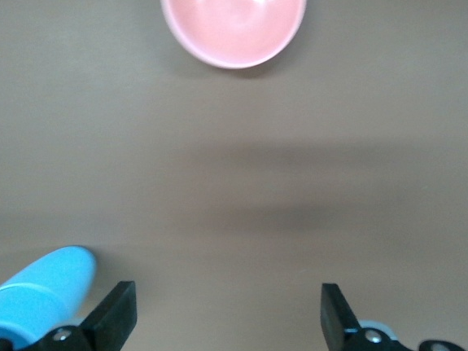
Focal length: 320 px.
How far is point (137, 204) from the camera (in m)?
0.395
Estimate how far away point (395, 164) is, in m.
0.412
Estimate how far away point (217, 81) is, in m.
0.367
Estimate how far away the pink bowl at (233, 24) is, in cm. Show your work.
Physical size ~ 12.8 cm
Opposite edges: (168, 24), (299, 24)
Apparent size = 299 - 168 = 131 px
Distance from the camera = focal length * physical size / apparent size = 320 * 12.8 / 131 = 31.3 cm
